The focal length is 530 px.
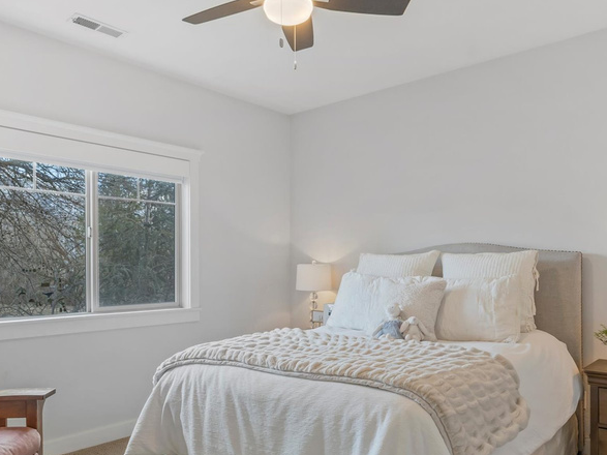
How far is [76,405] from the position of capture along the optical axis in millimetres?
3423

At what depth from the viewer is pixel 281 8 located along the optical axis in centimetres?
238

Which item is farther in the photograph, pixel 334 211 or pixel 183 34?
pixel 334 211

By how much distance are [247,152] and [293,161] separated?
56 centimetres

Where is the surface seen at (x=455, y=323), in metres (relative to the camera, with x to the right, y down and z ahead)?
(0.91, 0.58, 3.13)

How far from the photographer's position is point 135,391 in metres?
3.78

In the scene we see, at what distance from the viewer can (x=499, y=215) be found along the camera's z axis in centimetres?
376

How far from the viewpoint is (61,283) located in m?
3.55

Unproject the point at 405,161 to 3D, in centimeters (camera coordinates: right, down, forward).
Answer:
(82, -52, 433)

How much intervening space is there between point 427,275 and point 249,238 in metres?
1.69

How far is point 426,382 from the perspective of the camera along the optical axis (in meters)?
1.92

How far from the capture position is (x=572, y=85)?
3516 millimetres

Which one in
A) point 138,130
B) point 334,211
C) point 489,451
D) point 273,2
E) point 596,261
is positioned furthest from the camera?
point 334,211

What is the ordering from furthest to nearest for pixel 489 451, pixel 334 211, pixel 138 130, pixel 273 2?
pixel 334 211, pixel 138 130, pixel 273 2, pixel 489 451

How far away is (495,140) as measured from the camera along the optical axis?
151 inches

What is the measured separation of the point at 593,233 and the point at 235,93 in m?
2.92

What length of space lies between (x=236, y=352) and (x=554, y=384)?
1.68 m

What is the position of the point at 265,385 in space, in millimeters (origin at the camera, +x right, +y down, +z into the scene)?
(-160, 661, 2158)

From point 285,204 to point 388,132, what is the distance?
1207mm

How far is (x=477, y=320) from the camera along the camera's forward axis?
10.1 feet

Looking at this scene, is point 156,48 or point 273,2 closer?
point 273,2

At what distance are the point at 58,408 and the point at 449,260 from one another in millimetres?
2796

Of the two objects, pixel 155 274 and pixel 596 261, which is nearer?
pixel 596 261
